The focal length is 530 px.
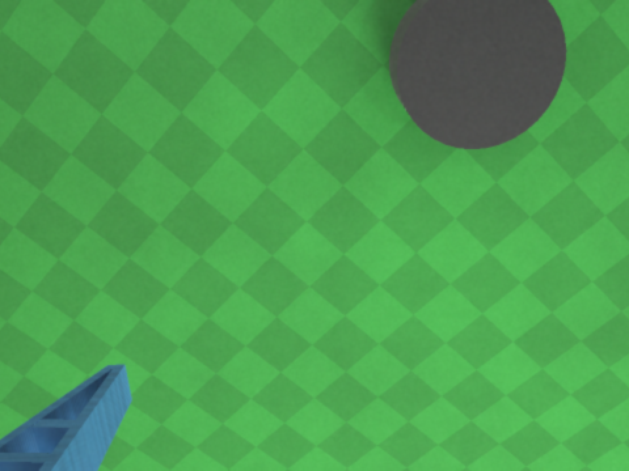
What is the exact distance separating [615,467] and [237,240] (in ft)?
0.63

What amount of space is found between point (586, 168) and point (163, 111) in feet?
0.47

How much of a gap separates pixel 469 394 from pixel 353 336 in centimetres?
5.6

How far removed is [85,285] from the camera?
203 mm

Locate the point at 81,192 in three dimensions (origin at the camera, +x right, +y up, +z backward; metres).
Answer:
(-0.081, 0.015, -0.188)

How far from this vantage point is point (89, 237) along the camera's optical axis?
195 millimetres

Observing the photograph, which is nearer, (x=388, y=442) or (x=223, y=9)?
(x=223, y=9)

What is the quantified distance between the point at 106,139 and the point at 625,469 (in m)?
0.25

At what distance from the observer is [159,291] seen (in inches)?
7.98

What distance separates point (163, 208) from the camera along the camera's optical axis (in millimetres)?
189

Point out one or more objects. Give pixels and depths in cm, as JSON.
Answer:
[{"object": "cap", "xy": [477, 67], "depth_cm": 14.5}]

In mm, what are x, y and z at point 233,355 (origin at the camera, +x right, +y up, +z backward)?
(-32, -48, -213)

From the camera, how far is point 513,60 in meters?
0.14

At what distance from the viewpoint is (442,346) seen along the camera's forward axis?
0.684 ft

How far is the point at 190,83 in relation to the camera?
172mm

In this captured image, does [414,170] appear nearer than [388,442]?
Yes

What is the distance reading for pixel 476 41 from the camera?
0.14 metres
